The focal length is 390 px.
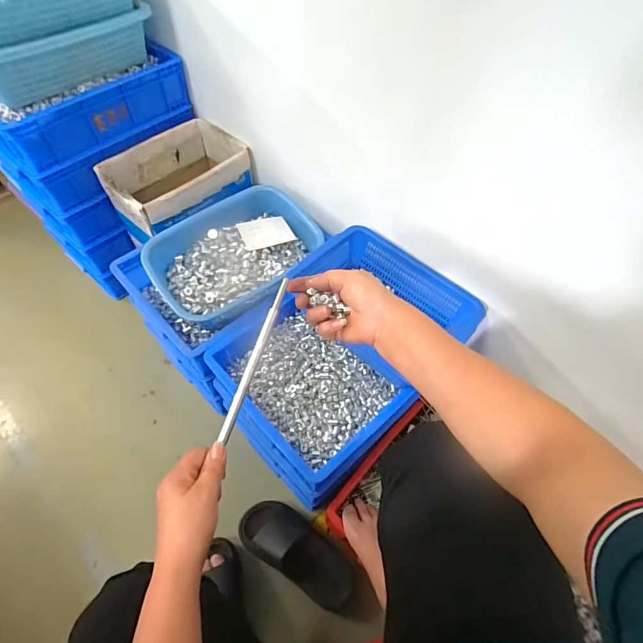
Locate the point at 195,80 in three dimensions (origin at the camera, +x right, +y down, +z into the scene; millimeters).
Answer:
(-301, -576, 928)

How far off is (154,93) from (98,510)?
0.942 meters

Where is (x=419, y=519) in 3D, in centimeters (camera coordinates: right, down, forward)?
(10.1, 20.4, 40.0)

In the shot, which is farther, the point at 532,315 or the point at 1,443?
the point at 1,443

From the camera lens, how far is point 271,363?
73.8 cm

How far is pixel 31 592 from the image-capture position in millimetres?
723

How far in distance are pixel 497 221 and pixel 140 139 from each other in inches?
32.84

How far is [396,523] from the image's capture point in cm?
41.8

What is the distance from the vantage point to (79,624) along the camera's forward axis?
0.371 m

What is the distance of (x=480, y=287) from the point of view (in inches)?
29.31

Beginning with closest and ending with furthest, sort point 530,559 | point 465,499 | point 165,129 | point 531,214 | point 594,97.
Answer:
1. point 530,559
2. point 465,499
3. point 594,97
4. point 531,214
5. point 165,129

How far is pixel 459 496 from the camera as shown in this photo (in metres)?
0.376

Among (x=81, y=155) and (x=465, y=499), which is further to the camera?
(x=81, y=155)

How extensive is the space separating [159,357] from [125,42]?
73.1 cm

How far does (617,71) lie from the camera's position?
49.2 centimetres

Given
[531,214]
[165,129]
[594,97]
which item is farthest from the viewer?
[165,129]

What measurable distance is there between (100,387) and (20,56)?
72.2 centimetres

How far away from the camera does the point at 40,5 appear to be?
2.329 ft

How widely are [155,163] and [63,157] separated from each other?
205 millimetres

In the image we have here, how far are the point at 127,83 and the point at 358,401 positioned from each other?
848 millimetres

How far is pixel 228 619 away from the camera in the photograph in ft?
1.470

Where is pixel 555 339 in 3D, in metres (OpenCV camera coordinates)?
(0.404, 0.030, 0.670)

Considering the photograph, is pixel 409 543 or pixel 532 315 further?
pixel 532 315
